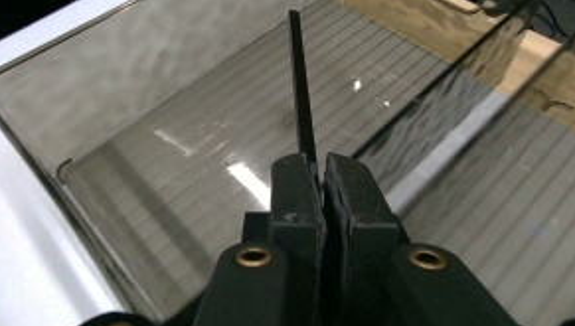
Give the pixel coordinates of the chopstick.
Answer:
[303, 87]

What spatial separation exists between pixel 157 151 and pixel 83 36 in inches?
3.07

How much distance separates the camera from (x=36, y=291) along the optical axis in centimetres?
21.9

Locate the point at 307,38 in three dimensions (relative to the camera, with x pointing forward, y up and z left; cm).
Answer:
(31.6, 9.2, -1.4)

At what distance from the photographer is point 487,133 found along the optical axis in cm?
17.3

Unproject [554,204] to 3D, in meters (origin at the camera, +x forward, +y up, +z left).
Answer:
(0.232, -0.022, -0.141)

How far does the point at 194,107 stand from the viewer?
283mm

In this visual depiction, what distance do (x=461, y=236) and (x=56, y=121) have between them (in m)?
0.229

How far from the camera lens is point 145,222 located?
0.779ft

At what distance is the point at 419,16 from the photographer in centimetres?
30.7

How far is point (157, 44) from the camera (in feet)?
0.850

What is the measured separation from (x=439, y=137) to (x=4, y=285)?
0.822 ft

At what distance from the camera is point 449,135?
259mm

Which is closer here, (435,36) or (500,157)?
(500,157)

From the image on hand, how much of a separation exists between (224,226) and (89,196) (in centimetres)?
8.5

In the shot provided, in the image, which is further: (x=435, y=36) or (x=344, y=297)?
(x=435, y=36)

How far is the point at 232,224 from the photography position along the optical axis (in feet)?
0.766

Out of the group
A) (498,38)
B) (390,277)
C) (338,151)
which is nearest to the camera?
(390,277)
